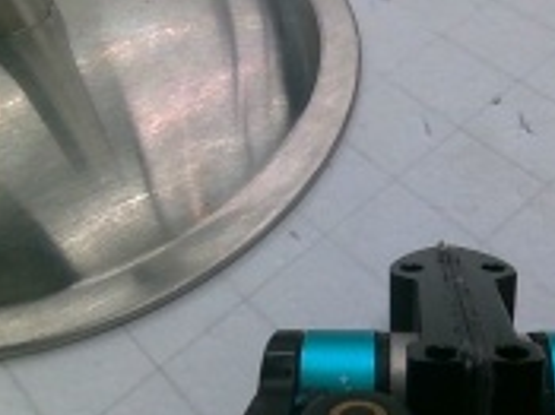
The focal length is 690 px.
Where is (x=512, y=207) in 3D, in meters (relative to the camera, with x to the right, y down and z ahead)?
(0.046, 0.000, 0.131)

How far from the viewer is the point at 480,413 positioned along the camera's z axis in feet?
0.223

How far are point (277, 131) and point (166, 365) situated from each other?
0.182ft

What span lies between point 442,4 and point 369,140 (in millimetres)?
50

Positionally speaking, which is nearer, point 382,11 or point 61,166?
point 61,166

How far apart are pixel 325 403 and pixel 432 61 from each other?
0.377 feet

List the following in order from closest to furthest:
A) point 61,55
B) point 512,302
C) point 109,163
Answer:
point 512,302, point 109,163, point 61,55

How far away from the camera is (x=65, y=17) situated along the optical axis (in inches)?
7.09

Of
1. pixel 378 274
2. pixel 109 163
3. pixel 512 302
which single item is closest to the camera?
pixel 512 302

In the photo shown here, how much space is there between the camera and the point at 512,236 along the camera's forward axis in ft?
0.416

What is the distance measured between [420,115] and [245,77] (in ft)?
0.133

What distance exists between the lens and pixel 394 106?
154 mm

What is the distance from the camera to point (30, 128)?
15.9cm

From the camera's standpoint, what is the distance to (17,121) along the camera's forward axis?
160 mm

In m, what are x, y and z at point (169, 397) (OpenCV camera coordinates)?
(-0.018, 0.033, 0.119)

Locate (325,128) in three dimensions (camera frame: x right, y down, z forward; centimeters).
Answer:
(1.1, -1.7, 15.0)

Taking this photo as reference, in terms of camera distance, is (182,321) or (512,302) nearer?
(512,302)

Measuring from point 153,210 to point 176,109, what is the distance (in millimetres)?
27

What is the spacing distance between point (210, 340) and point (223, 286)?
1.1 cm

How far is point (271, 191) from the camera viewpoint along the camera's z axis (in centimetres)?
14.1

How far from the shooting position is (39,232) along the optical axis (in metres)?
0.142

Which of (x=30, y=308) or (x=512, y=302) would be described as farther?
(x=30, y=308)

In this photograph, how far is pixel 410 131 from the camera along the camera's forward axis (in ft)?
0.488
